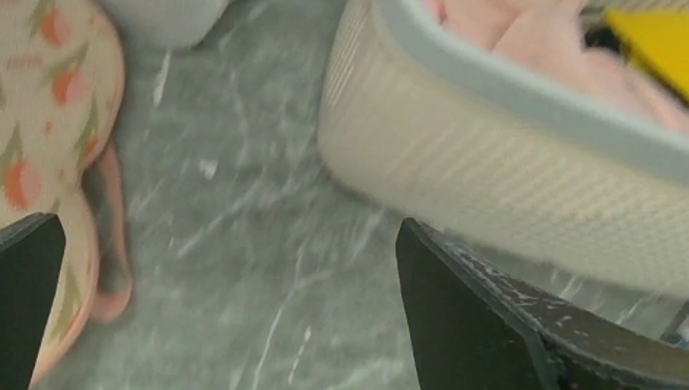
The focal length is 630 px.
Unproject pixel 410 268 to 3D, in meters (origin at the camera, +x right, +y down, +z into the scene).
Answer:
(0.014, 0.016, 0.141)

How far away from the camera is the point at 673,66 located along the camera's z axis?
48.7 centimetres

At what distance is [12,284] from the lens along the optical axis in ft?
0.371

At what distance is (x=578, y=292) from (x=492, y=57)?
267mm

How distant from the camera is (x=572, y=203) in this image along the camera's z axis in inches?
16.02

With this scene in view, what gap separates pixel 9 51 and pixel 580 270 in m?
0.434

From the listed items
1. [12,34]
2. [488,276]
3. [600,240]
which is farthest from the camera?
[600,240]

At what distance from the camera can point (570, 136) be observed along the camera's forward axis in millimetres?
336

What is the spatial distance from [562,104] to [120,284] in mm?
280

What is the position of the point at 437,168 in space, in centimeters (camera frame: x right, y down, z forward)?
(5.7, -1.7, 40.9)

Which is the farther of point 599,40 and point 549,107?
point 599,40

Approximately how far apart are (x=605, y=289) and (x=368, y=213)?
0.638ft

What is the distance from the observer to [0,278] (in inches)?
4.25

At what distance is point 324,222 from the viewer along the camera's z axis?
46.5 cm

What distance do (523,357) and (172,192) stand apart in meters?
0.379

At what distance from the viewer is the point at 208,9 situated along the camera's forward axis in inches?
16.30

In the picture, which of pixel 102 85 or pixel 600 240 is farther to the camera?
pixel 600 240

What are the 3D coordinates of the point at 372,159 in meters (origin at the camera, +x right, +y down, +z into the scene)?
(0.017, -0.024, 0.427)

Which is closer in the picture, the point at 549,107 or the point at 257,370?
the point at 549,107

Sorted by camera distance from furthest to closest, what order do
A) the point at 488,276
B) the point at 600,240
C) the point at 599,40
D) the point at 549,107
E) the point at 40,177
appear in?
1. the point at 599,40
2. the point at 600,240
3. the point at 40,177
4. the point at 549,107
5. the point at 488,276

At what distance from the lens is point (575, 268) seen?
0.494 m

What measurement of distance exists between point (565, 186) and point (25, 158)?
318mm

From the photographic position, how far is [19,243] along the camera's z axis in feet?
0.383
